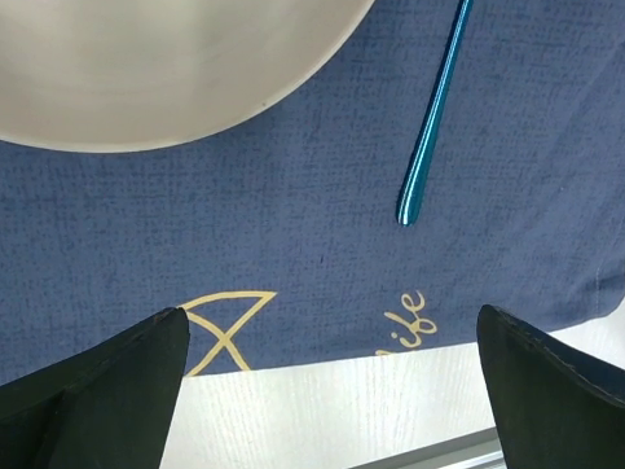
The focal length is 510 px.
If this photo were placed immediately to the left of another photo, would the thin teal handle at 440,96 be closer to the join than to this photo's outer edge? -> Yes
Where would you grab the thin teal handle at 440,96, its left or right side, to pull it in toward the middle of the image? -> Left
